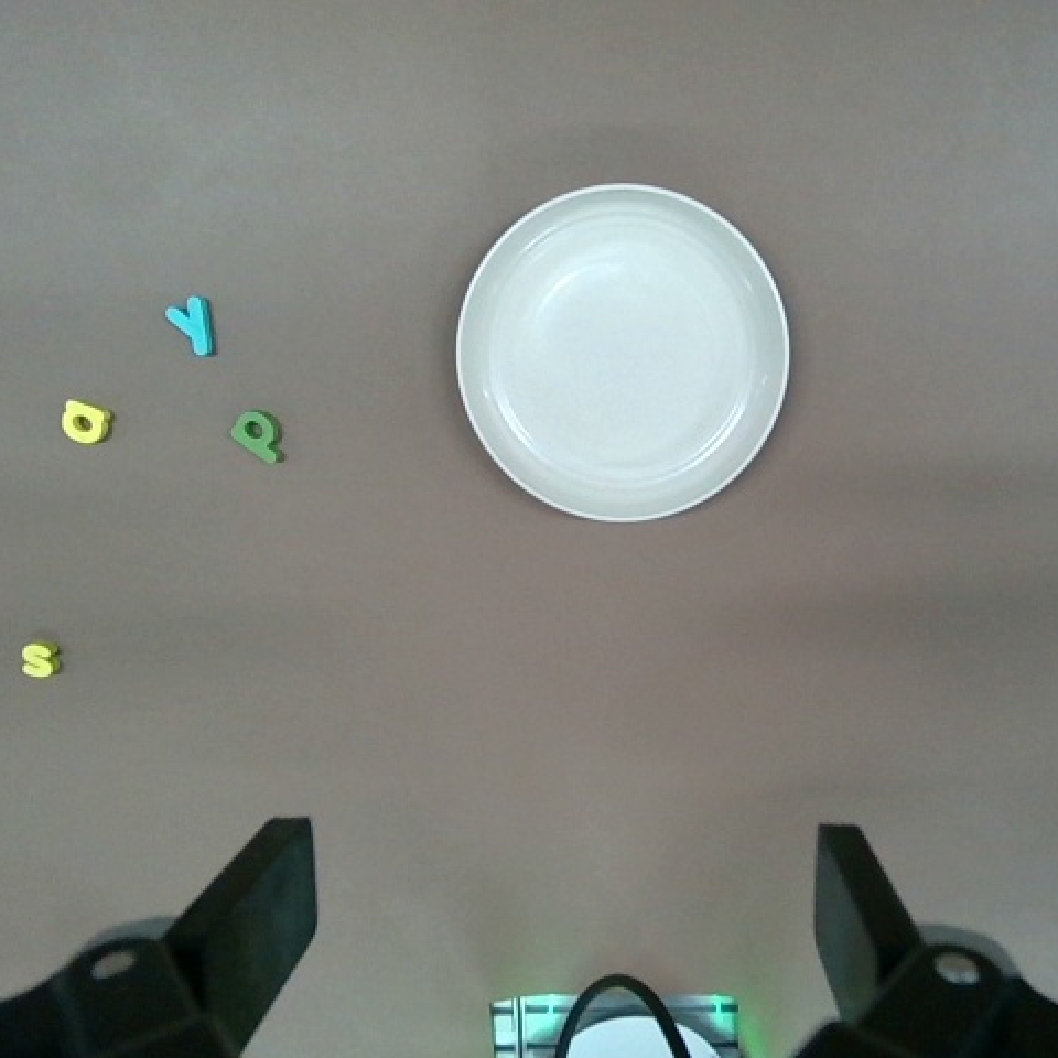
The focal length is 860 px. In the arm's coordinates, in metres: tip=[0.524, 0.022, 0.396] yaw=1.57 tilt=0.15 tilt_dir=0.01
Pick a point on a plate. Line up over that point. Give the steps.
Plate: pixel (620, 329)
Spot straight below the gripper: (604, 464)
Gap right in the image ≈ 0.011 m
Gap up in the image ≈ 0.083 m
Image right, in the arm's axes = (cos(yaw), sin(yaw)) = (cos(1.57), sin(1.57)) = (0.001, 1.000)
Image up, in the arm's axes = (-sin(yaw), cos(yaw)) = (-1.000, 0.001)
Move = gap right × image right + gap up × image up = 0.011 × (0.001, 1.000) + 0.083 × (-1.000, 0.001) = (-0.083, 0.011) m
Goal = tip + move = (0.524, 0.022) + (-0.083, 0.011) = (0.441, 0.033) m
Length of the move = √((-0.083)² + 0.011²) = 0.084 m
Lined up to begin with (within 0.02 m)? 0.084 ≥ 0.02, so no
